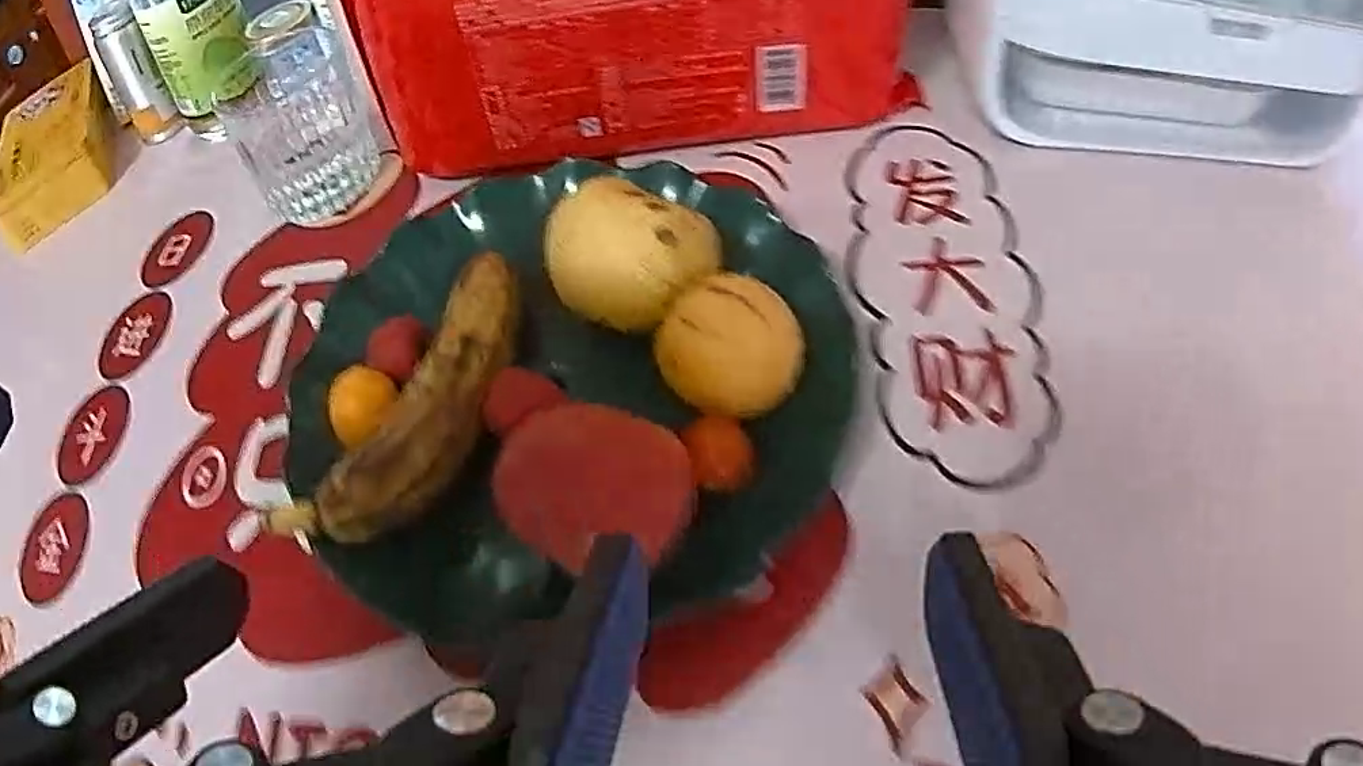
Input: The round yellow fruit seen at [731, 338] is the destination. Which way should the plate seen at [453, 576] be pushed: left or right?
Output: Right.
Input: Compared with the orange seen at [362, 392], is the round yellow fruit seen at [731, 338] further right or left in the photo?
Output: Right.
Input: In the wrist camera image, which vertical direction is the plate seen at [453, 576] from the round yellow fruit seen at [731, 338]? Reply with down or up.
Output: Down.
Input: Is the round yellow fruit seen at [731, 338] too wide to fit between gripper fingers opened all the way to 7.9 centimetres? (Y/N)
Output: N.
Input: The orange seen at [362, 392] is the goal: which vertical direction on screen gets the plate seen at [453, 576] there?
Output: Up.
